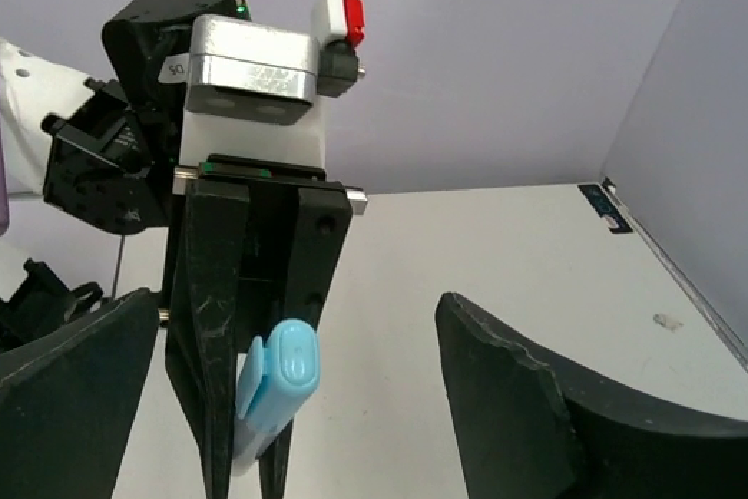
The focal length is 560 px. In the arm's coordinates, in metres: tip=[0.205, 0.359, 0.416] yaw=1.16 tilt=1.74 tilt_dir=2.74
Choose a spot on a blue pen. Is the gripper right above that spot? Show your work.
Blue pen: pixel (280, 377)
Spot straight below the gripper: (294, 340)
Offset right in the picture ~ -0.003 m
Offset up in the picture ~ -0.010 m
Picture right, in the arm's axes = (cos(yaw), sin(yaw)) = (cos(1.16), sin(1.16)) = (0.399, 0.917)
Picture up, in the arm's axes = (-sin(yaw), cos(yaw)) = (-0.917, 0.399)
Move = offset right * picture right + offset up * picture up = -0.003 * (0.399, 0.917) + (-0.010) * (-0.917, 0.399) = (0.008, -0.007) m
Target = tip + move = (0.205, 0.359) + (0.008, -0.007) = (0.213, 0.352) m
Distance to move = sqrt(0.008**2 + (-0.007)**2) = 0.011 m
Lined up (within 0.02 m)? 0.011 < 0.02, so yes
